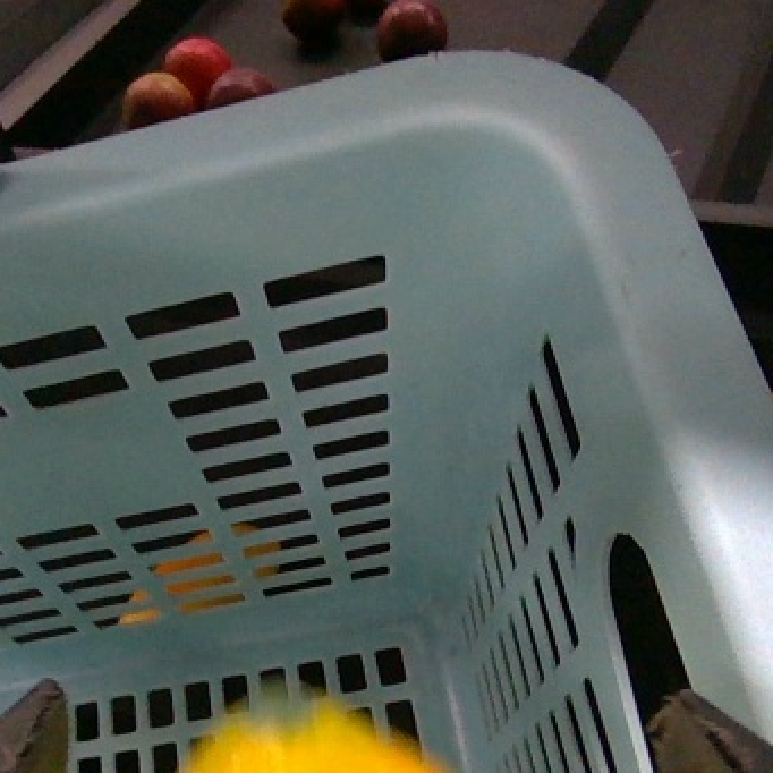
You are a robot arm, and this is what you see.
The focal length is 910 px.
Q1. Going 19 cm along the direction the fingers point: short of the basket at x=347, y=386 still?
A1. no

